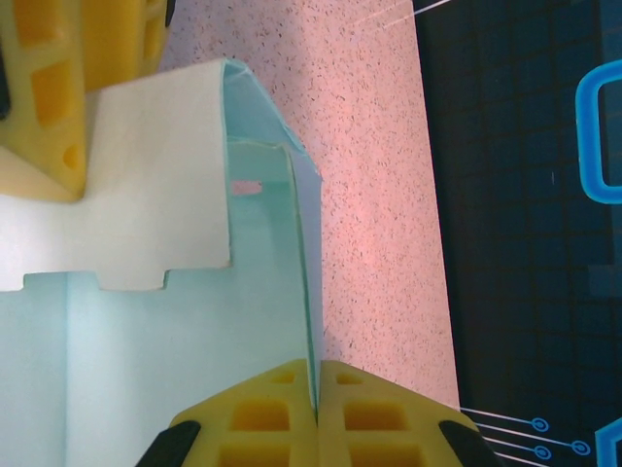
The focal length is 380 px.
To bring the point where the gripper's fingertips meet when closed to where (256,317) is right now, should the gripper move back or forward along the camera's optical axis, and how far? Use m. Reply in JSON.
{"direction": "forward", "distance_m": 0.038}

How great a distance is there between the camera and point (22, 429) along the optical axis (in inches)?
5.20

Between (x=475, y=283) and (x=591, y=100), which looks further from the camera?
(x=475, y=283)

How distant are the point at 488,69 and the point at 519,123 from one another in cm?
6.8

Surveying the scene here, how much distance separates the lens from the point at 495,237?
44.5 centimetres

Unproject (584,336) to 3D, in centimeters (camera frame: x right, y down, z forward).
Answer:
(29.6, 10.7, 40.9)

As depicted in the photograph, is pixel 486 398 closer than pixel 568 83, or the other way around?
pixel 568 83

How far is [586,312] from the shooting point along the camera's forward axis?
404mm

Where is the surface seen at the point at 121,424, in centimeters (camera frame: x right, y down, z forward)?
(-7.5, 7.4, 14.8)

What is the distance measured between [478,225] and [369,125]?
0.21 m

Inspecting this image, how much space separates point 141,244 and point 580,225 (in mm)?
444

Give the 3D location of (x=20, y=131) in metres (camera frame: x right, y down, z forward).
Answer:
(-0.043, -0.015, 0.055)

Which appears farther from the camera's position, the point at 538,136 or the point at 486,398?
the point at 486,398

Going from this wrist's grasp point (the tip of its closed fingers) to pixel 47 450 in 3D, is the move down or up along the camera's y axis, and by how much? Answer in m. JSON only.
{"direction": "down", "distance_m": 0.045}

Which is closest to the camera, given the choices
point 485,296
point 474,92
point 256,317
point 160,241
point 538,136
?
point 160,241

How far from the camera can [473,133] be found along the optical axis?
0.44m

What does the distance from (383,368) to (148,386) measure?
0.23m

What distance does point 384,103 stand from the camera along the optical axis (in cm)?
35.3

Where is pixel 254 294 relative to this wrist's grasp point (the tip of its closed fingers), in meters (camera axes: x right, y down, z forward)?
(-0.021, -0.015, 0.038)

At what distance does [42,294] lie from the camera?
13.9 centimetres

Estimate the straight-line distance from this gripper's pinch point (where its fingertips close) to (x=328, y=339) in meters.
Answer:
0.18

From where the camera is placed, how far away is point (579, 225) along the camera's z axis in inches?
15.47

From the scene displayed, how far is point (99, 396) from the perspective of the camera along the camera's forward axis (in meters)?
0.15

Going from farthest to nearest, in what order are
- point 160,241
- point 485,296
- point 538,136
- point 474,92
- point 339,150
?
1. point 485,296
2. point 474,92
3. point 538,136
4. point 339,150
5. point 160,241

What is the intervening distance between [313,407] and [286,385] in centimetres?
1.0

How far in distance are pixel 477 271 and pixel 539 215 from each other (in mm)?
96

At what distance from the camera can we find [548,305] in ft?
1.39
